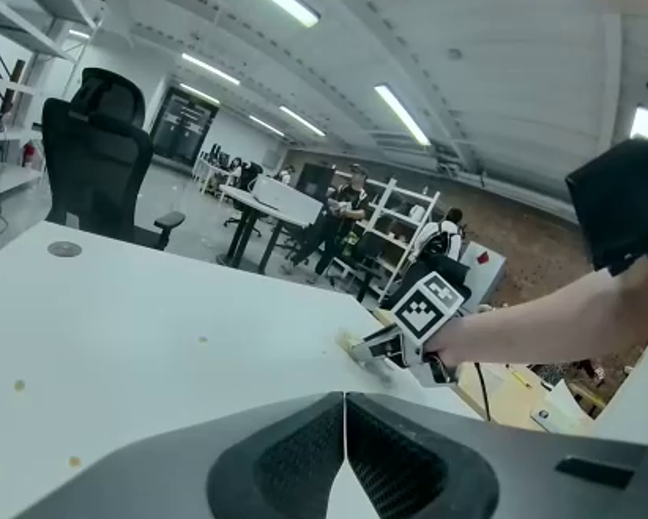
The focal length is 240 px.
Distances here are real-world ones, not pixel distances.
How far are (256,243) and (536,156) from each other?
4054mm

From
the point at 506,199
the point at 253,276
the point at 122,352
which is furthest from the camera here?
the point at 506,199

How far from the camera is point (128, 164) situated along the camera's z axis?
24.70 inches

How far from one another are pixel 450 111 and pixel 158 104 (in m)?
6.060

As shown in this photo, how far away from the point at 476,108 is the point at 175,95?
6.085 meters

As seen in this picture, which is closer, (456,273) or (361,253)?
(456,273)

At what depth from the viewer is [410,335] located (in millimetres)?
312

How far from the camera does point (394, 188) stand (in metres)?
4.000

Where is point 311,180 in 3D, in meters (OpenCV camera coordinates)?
(-0.233, -1.419, 4.203)

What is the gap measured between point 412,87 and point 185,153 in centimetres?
534.6

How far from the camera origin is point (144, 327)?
252mm

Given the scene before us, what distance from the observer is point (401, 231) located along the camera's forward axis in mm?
3909

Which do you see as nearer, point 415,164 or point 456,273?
point 456,273

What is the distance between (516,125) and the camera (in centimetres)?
203.6

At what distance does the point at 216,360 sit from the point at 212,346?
26mm

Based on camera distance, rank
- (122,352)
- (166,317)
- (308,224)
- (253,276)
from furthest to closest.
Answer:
(308,224) → (253,276) → (166,317) → (122,352)

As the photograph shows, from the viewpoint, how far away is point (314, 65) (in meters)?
3.076

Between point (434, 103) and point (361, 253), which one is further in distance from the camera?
point (361, 253)

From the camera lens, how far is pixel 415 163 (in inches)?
163.80

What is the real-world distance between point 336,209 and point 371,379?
2.593 m

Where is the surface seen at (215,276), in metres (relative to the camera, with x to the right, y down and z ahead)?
(-0.221, 0.033, 0.463)

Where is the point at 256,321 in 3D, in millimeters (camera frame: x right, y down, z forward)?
(-116, 103, 389)

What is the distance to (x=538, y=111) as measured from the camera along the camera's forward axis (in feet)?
5.364
